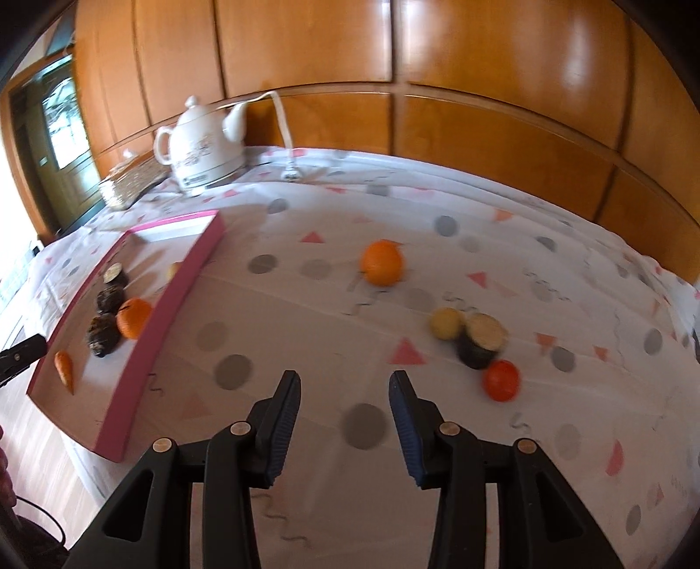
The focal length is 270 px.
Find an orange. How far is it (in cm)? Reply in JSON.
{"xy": [383, 259], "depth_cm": 22.0}
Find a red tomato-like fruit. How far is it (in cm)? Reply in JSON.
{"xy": [502, 376], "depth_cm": 15.6}
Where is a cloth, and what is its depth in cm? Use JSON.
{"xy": [307, 297], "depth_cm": 23.1}
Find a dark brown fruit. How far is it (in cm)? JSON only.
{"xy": [113, 297], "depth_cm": 21.4}
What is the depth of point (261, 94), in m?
0.394
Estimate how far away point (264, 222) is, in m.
0.316
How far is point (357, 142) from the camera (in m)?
0.410
